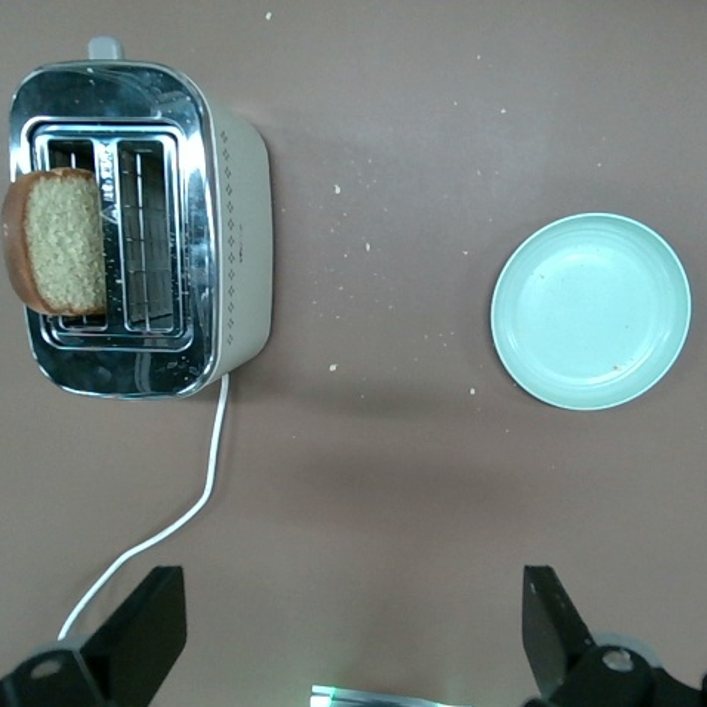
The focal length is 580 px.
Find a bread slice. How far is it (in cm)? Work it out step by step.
Pixel: (53, 252)
Endpoints: (49, 171), (56, 314)
Size in pixels = √((56 - 49)² + (314 - 171)²) = 143 px
Real size ≈ 10.0 cm
Depth = focal length · real size / size in pixels = 580 · 10.0 / 143 = 40.6 cm
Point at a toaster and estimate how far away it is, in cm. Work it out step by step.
Pixel: (178, 166)
Endpoints: (132, 62), (154, 397)
Size in pixels = √((154 - 132)² + (397 - 62)²) = 336 px
Real size ≈ 24.3 cm
Depth = focal length · real size / size in pixels = 580 · 24.3 / 336 = 41.9 cm
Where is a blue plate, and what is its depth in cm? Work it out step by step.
Pixel: (589, 317)
Endpoints: (491, 311), (689, 311)
Size in pixels = 689 - 491 = 198 px
Real size ≈ 19.8 cm
Depth = focal length · real size / size in pixels = 580 · 19.8 / 198 = 58.0 cm
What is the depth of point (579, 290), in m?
0.587
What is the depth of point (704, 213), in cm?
57.3
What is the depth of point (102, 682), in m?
0.110
